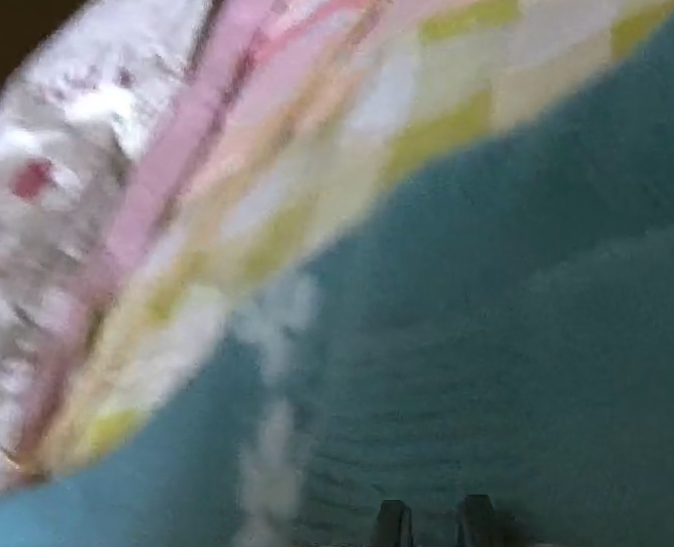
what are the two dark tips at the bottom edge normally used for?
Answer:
They look like gripper fingertips, which are used for grasping and holding objects.
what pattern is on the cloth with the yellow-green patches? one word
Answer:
Checked
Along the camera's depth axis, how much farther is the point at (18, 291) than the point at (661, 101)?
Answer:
316 millimeters
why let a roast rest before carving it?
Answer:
Resting helps the meat hold on to its juices when it's cut.
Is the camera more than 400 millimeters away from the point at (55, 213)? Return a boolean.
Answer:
true
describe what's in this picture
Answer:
A blurry close-up of teal fabric with pale marks, next to a checked pastel cloth with a pink strip and a whitish patterned material at the upper left, with two dark gripper tips at the bottom.
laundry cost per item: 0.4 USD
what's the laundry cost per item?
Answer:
The laundry cost is 0.4 USD per item.
